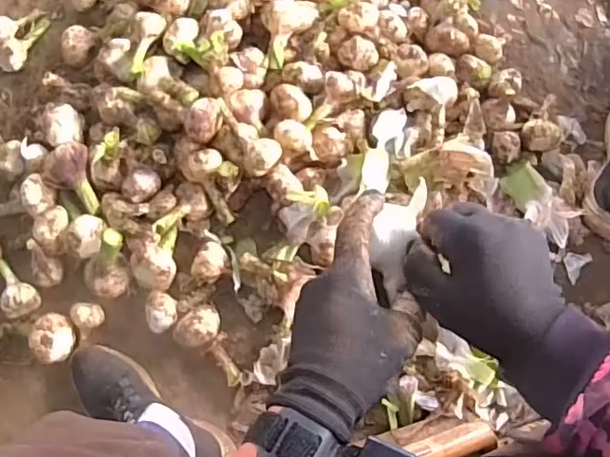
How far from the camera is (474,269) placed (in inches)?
13.57

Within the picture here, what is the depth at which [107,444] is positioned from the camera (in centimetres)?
51.3

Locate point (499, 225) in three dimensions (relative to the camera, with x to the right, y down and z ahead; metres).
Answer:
(0.123, -0.003, 0.357)

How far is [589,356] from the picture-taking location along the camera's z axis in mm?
322

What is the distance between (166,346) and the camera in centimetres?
71.0

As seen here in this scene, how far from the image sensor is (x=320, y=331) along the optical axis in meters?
0.351

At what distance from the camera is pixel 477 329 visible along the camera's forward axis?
0.352 metres

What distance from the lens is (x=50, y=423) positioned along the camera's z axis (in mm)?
561

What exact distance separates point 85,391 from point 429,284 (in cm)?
51.2

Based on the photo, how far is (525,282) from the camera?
1.123 feet

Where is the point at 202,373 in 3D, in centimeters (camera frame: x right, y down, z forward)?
(-12.8, 17.7, 69.8)

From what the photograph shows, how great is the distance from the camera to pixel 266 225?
29.10 inches

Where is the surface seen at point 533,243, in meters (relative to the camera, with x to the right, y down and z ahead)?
(0.147, 0.008, 0.358)
